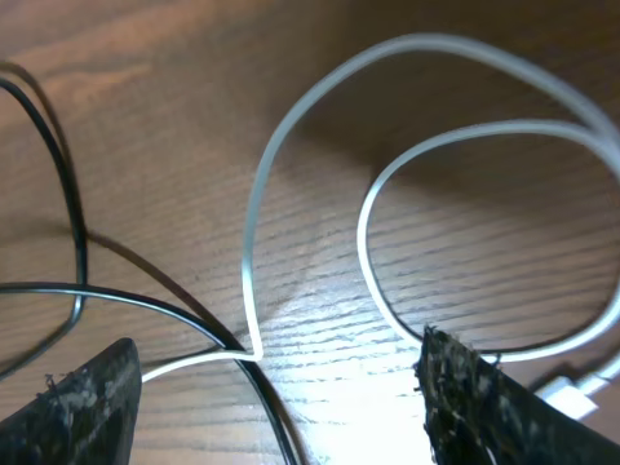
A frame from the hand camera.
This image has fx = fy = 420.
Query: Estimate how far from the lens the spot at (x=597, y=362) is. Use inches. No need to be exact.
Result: 6 inches
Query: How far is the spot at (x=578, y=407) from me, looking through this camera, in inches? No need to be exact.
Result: 6 inches
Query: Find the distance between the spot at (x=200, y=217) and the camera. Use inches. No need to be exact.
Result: 7 inches
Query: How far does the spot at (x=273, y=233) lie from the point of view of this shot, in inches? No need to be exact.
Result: 7 inches
